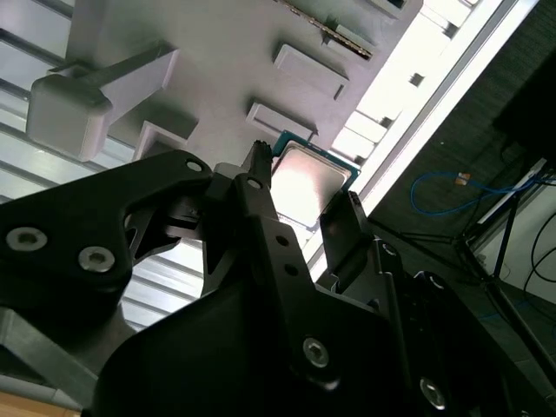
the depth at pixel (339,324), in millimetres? 79 mm
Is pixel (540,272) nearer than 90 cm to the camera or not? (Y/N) N
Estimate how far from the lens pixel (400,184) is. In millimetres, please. 1281 mm
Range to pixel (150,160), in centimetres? 10 cm
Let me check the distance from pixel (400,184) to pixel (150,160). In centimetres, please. 128 cm
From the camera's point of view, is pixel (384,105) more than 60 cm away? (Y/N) N
